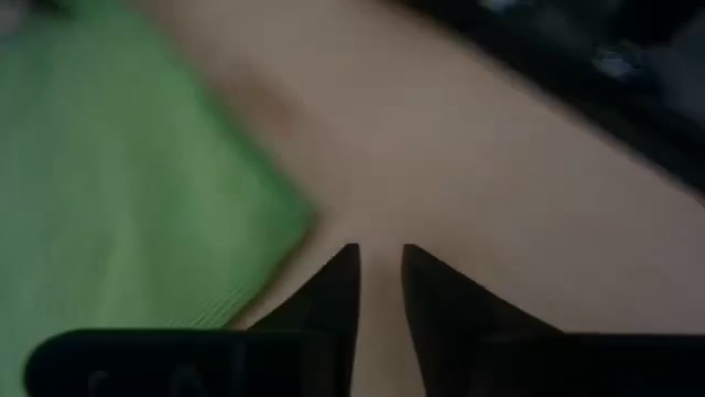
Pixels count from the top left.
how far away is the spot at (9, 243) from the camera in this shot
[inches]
It's roughly 6.4 in from the lens.
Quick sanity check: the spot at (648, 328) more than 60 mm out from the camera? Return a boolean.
True
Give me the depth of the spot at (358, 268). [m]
The spot at (358, 268) sits about 0.089 m away.
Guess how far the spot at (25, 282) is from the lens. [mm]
Depth: 155 mm.
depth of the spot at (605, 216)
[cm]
Roughly 11.3 cm.
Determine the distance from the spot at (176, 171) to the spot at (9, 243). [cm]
About 8.9 cm.
